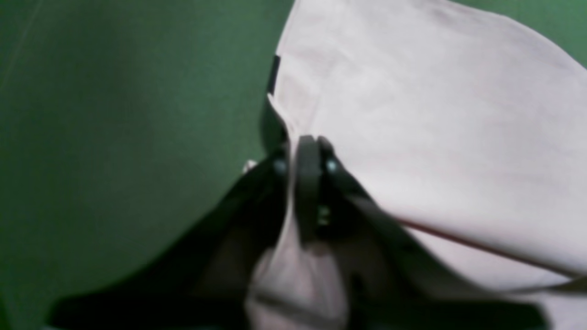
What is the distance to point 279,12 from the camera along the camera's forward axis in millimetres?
129

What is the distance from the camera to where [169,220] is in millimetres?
115

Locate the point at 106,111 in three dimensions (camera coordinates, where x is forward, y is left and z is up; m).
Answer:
(0.121, 0.094, 0.028)

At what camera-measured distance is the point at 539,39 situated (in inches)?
5.20

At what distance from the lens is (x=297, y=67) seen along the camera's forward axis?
0.409 ft

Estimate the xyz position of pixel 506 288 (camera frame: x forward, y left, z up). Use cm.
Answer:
(11.5, -9.8, -5.7)

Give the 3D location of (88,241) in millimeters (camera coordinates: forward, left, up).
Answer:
(114, 97, -34)

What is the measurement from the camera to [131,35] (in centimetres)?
12.6

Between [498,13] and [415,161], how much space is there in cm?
9.7

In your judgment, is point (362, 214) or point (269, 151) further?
point (269, 151)

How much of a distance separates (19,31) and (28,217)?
0.318ft

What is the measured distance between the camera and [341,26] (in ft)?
0.43

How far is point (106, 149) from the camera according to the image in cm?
11.9

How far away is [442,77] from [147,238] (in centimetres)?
16.7

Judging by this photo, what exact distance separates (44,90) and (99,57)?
31mm

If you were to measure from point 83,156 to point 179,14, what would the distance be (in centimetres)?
8.5

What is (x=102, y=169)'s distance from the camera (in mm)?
118

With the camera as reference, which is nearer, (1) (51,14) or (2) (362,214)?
(2) (362,214)

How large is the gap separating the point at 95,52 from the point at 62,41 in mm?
20

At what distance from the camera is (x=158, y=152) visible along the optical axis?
0.12 meters
